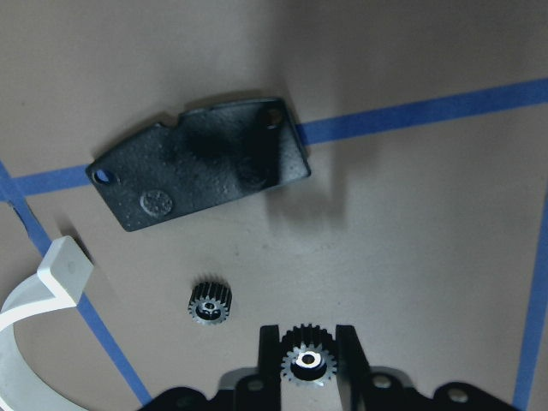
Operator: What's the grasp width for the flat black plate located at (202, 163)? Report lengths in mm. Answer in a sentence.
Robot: The estimated width of the flat black plate located at (202, 163) is 41 millimeters.
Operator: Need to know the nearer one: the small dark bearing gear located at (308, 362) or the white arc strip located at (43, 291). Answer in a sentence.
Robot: Looking at the small dark bearing gear located at (308, 362) and the white arc strip located at (43, 291), the camera sits closer to the small dark bearing gear.
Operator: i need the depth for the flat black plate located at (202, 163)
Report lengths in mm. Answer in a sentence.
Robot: The depth of the flat black plate located at (202, 163) is 160 millimeters.
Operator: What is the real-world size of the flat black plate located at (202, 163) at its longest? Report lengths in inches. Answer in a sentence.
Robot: The estimated length of the flat black plate located at (202, 163) is 3.5 inches.
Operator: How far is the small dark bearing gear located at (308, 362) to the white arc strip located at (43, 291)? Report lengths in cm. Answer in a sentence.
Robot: A string stretched from the small dark bearing gear located at (308, 362) to the white arc strip located at (43, 291) would measure 14.0 centimeters.
